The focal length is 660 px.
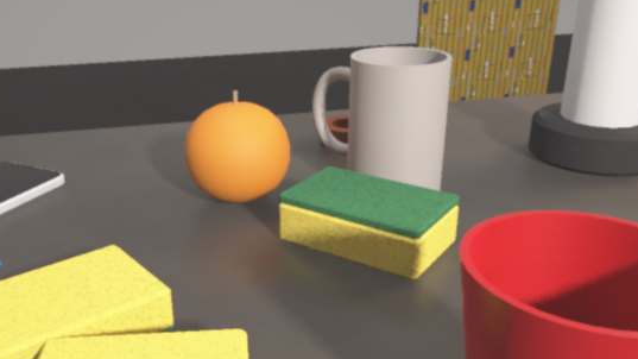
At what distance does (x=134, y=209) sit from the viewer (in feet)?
1.551

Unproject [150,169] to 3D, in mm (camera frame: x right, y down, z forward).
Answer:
(-144, -9, 550)

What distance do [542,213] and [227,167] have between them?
240 millimetres

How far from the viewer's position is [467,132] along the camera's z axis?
2.134 feet

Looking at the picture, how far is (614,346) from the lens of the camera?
0.614ft

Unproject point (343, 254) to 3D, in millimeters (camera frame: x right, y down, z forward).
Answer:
(15, 47, 406)

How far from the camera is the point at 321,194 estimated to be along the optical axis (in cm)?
42.1

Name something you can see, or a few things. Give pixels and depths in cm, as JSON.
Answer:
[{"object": "sponge", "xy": [370, 220], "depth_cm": 38.8}]

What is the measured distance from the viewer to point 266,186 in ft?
1.527

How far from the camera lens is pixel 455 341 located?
0.333 meters

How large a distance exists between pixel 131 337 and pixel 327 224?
159mm

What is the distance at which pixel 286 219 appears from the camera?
1.385ft

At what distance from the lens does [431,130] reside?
470 mm
